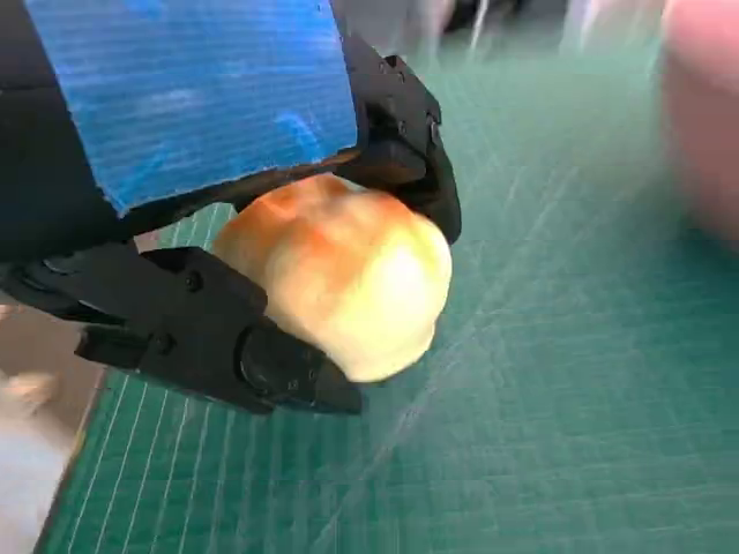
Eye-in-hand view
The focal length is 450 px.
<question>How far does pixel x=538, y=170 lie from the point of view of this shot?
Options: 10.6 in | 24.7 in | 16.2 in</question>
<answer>10.6 in</answer>
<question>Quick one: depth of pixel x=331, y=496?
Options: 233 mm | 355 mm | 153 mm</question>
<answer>153 mm</answer>
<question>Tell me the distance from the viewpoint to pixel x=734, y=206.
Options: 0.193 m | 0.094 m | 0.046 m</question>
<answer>0.193 m</answer>
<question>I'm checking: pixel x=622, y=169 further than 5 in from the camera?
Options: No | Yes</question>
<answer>Yes</answer>
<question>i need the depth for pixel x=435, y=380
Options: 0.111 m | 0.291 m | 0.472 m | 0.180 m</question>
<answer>0.180 m</answer>
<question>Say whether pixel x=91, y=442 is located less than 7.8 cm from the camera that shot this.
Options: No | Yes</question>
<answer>No</answer>
